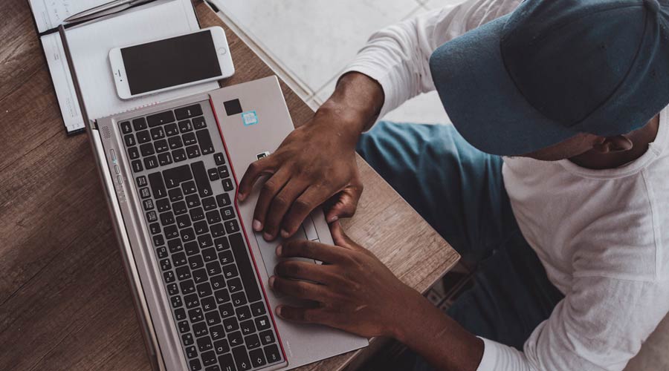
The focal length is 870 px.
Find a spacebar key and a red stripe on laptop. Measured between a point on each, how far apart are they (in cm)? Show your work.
Spacebar key: at (244, 267), depth ~ 103.2 cm
Red stripe on laptop: at (244, 229), depth ~ 104.5 cm
Difference across the image ~ 4.4 cm
Depth difference = 104.5 - 103.2 = 1.3 cm
Straight-line distance = sqrt(difference across the image**2 + depth difference**2) = sqrt(4.4**2 + 1.3**2) = 4.6 cm
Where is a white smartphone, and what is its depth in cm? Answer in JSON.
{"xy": [172, 62], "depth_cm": 110.6}
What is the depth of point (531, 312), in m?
1.262
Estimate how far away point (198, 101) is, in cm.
107.6
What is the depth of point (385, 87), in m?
1.186
